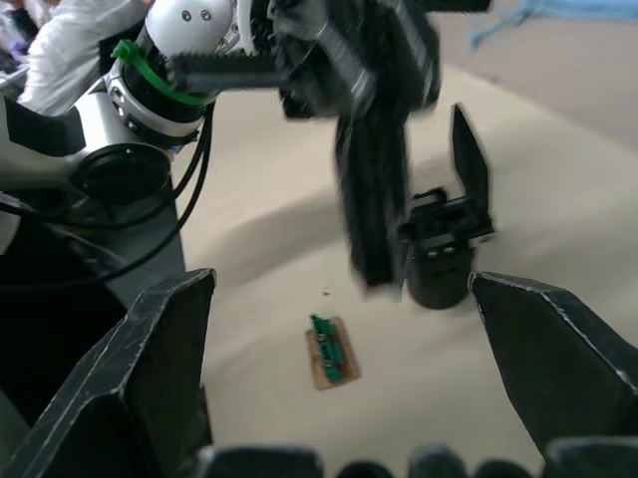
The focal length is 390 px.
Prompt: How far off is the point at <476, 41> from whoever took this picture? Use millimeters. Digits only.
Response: 529

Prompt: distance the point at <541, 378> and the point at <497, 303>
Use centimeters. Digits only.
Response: 2.0

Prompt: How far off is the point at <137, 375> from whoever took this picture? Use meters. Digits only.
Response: 0.060

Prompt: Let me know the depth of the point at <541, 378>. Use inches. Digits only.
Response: 3.0

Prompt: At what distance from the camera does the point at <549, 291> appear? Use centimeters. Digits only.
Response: 7.5

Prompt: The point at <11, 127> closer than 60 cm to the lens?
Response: Yes.

